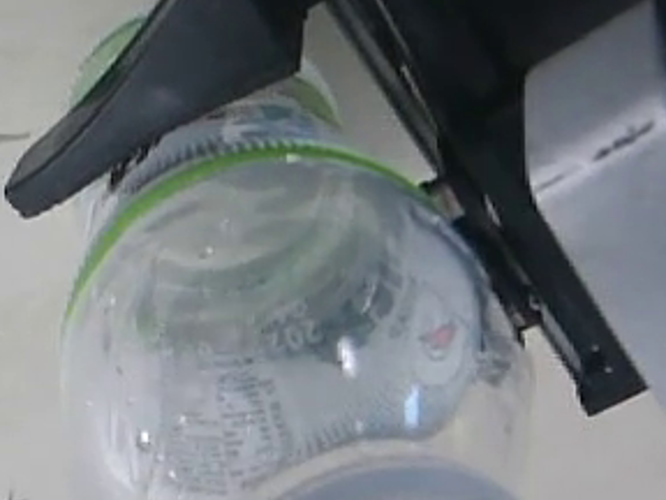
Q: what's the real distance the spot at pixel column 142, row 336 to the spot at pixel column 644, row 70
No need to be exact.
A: roughly 0.08 meters
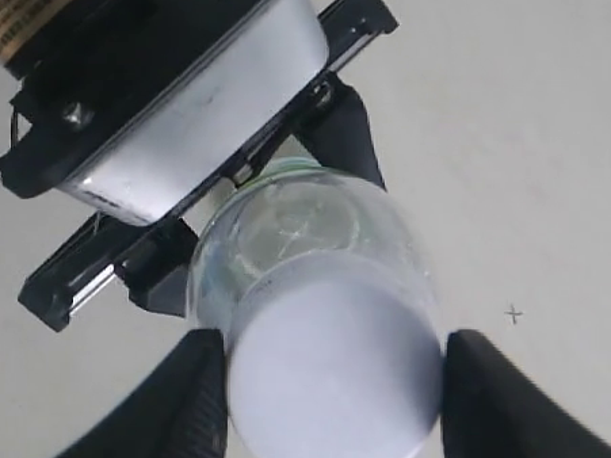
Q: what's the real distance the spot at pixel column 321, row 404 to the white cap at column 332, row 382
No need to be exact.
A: roughly 0.01 meters
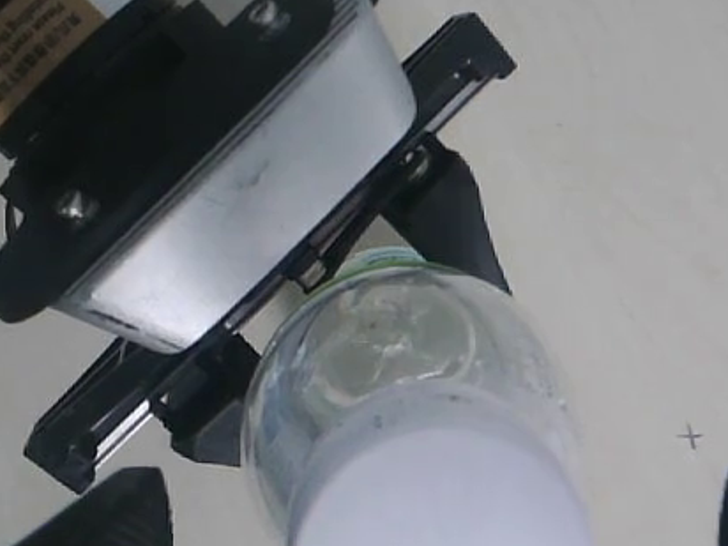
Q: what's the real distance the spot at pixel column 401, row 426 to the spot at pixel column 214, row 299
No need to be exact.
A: roughly 0.06 meters
